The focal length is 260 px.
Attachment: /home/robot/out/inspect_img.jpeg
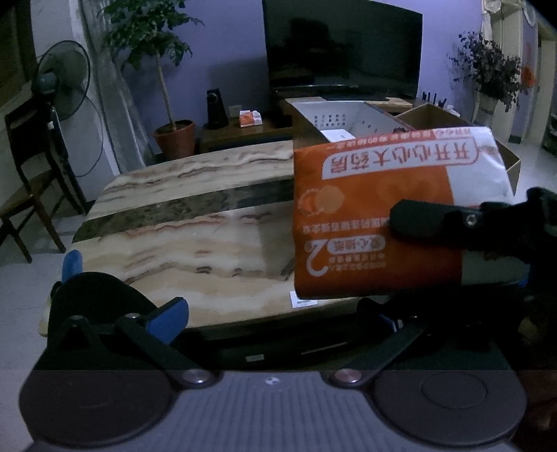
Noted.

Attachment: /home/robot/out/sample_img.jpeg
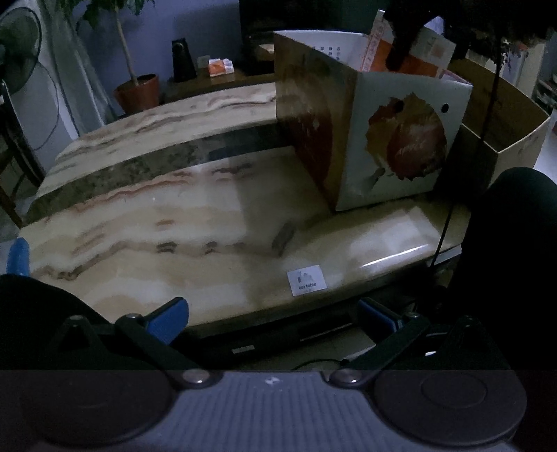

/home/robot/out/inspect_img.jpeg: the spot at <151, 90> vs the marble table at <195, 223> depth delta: 0.77 m
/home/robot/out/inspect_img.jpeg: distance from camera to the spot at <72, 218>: 1.46 m
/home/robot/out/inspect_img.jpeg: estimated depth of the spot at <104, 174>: 1.28 m
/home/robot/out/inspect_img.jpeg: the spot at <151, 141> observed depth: 1.50 m
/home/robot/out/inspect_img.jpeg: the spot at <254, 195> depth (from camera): 0.67 m
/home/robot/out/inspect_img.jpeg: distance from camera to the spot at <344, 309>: 0.43 m
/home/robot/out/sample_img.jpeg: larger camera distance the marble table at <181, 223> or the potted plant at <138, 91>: the potted plant
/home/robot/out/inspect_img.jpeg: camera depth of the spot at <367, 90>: 1.44 m
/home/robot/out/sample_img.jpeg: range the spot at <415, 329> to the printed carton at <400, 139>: 0.28 m
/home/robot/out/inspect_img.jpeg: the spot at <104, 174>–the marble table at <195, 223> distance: 1.12 m
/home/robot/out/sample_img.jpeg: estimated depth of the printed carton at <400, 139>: 0.28 m
